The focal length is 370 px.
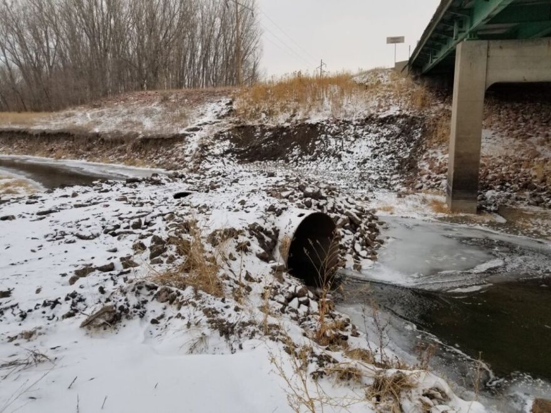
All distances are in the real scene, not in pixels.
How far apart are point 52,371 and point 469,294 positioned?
19.7 feet

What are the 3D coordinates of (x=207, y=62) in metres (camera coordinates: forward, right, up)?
(39.66, -7.28, 15.37)

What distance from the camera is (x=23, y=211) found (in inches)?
290

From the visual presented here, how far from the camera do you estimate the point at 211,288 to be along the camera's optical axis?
15.1 ft

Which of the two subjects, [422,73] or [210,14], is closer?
[422,73]

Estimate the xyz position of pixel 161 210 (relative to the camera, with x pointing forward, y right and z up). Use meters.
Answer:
(7.29, -2.25, -0.07)

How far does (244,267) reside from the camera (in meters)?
5.50

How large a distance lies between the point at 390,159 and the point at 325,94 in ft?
19.6

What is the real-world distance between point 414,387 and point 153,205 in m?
6.17

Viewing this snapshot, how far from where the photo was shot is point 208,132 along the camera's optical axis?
2023cm

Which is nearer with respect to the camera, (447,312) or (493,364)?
(493,364)

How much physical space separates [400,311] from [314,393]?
313cm

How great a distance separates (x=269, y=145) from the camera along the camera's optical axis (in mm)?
18297

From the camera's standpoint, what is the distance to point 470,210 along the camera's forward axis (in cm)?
1047

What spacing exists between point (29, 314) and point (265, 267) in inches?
120

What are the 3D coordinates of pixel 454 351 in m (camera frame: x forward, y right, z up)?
(4.67, 2.26, -1.82)

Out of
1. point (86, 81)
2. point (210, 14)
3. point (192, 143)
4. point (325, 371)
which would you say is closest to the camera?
point (325, 371)

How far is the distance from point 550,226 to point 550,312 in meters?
4.73

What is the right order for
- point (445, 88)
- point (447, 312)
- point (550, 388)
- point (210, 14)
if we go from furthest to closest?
point (210, 14) → point (445, 88) → point (447, 312) → point (550, 388)

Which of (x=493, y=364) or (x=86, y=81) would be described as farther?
(x=86, y=81)

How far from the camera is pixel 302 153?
17.2 metres

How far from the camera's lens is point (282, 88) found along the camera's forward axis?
20312 mm

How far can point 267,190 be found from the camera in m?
8.63
